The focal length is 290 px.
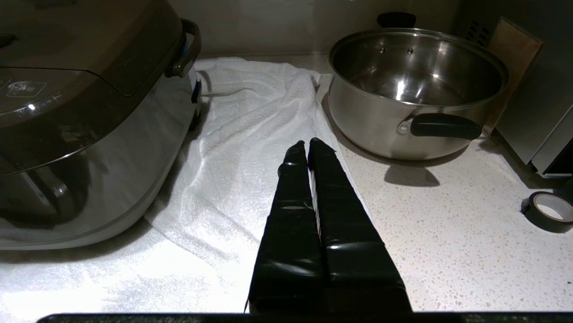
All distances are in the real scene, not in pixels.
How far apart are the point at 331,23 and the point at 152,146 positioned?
45.4 cm

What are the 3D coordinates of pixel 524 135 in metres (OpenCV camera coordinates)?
(0.338, -0.041, 0.403)

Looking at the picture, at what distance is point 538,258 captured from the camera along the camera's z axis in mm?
327

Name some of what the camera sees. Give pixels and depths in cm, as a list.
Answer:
- white towel (251, 116): 50.1 cm
- steel pan (416, 89): 50.6 cm
- cooker (89, 112): 23.0 cm

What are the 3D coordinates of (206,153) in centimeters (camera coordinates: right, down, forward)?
(-12.2, -1.5, 43.6)

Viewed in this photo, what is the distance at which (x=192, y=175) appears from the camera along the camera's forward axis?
405mm

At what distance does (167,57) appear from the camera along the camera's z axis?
34.1 centimetres

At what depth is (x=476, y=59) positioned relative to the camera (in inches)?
17.74

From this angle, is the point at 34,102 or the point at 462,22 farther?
the point at 462,22

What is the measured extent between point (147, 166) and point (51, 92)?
113mm

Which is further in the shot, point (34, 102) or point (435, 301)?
point (435, 301)

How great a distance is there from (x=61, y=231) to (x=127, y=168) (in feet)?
0.271

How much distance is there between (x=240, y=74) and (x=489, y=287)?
52.3 cm

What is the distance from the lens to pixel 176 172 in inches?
15.98

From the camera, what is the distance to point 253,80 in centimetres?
57.2

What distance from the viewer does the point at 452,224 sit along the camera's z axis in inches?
14.24

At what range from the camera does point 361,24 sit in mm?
590

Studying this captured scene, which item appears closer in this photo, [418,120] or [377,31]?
[418,120]
